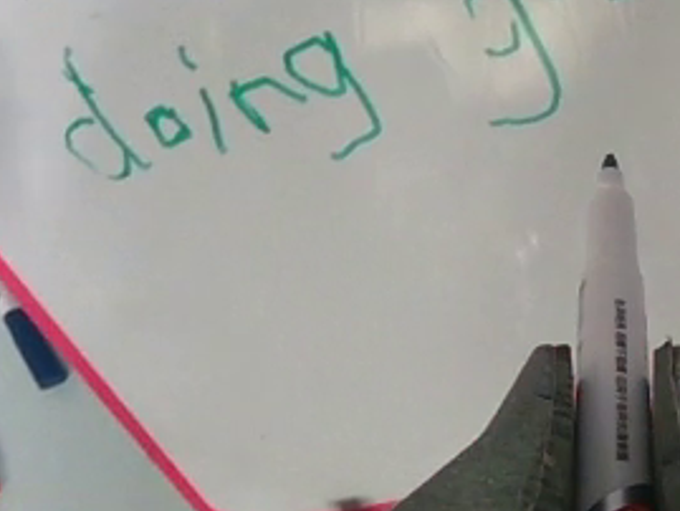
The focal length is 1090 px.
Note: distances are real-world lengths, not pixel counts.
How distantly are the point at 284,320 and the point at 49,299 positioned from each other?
0.078 m

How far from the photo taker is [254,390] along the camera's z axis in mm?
399

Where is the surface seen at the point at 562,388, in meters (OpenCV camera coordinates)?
(0.026, 0.016, 0.126)

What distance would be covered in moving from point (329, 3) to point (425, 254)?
0.279 ft

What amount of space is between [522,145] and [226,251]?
10.5 cm

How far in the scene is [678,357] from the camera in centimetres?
13.5

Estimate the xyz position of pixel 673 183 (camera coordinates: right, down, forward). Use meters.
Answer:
(0.096, -0.021, 0.305)

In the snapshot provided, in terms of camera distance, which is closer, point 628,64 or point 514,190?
point 628,64

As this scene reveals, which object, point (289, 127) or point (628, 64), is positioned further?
point (289, 127)

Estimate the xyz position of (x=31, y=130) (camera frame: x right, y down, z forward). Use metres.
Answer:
(-0.087, -0.037, 0.350)

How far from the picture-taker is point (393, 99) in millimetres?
313

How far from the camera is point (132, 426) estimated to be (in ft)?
1.396

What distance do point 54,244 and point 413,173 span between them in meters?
0.122

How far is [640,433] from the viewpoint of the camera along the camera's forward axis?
118mm

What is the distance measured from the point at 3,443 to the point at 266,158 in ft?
0.900

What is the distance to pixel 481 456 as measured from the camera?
10.5cm

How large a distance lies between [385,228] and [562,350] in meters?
0.197

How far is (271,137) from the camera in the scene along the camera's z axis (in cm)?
33.0

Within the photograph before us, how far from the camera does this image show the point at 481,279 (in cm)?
34.5

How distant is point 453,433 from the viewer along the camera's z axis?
39.0 cm
